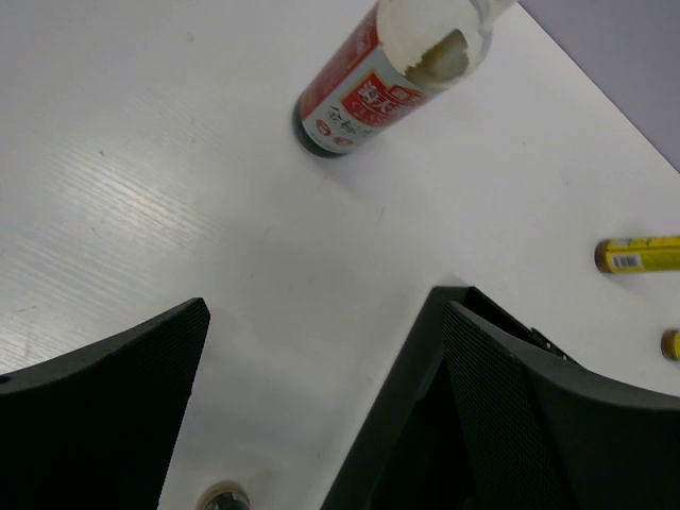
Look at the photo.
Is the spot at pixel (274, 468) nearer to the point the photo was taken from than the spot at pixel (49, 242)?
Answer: No.
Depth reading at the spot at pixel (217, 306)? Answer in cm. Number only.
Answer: 32.1
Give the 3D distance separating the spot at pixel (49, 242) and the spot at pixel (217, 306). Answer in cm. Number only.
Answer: 12.0
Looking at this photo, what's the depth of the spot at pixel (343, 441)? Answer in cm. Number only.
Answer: 36.0
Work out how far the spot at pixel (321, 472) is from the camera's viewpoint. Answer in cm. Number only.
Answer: 35.0
